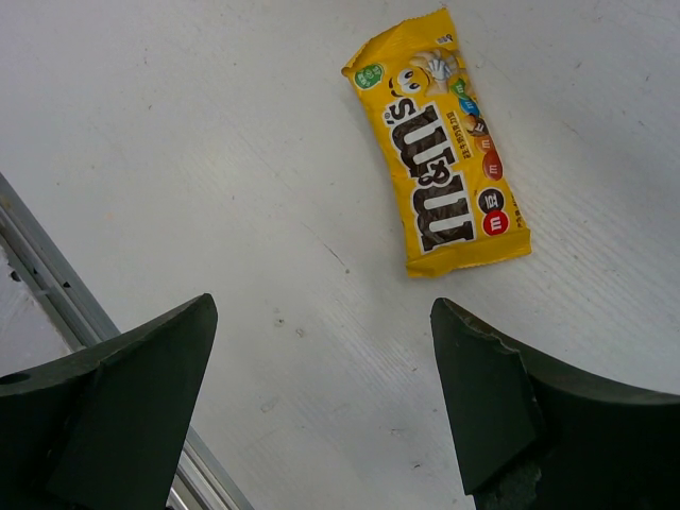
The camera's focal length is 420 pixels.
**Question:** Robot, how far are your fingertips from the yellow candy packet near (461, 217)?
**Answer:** The separation between the fingertips and the yellow candy packet measures 8.9 cm.

